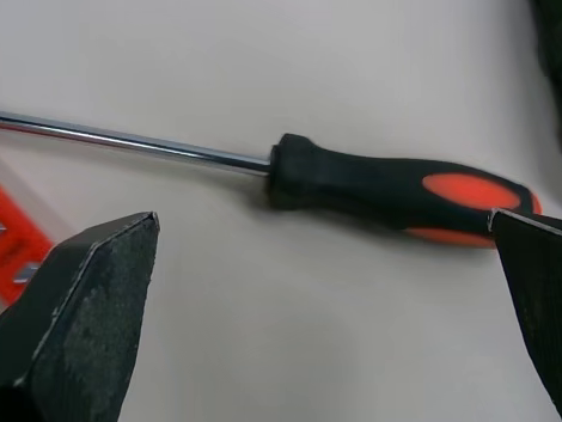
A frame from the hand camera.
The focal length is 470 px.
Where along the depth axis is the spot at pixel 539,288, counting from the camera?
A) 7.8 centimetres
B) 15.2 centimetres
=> A) 7.8 centimetres
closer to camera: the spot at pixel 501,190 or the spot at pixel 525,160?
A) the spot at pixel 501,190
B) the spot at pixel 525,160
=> A) the spot at pixel 501,190
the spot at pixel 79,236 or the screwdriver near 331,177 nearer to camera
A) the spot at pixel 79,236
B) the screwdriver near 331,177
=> A) the spot at pixel 79,236
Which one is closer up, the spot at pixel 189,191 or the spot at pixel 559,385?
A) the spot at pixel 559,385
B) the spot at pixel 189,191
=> A) the spot at pixel 559,385
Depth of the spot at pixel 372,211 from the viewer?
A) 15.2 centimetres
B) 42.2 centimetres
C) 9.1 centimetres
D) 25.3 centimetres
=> A) 15.2 centimetres
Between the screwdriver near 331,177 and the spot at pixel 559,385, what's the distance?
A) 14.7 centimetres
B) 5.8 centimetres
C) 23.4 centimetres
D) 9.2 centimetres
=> D) 9.2 centimetres
